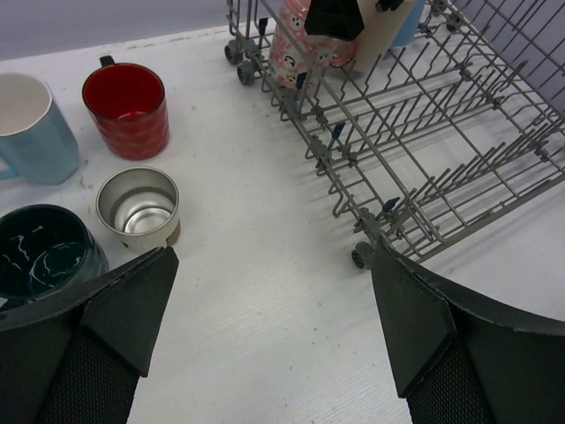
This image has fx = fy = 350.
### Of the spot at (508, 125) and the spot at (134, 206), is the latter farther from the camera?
No.

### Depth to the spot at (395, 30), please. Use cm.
Around 48 centimetres.

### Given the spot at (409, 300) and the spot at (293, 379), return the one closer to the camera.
The spot at (409, 300).

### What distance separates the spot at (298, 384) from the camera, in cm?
Around 37 centimetres.

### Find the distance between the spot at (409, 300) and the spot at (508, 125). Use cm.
Around 64 centimetres.

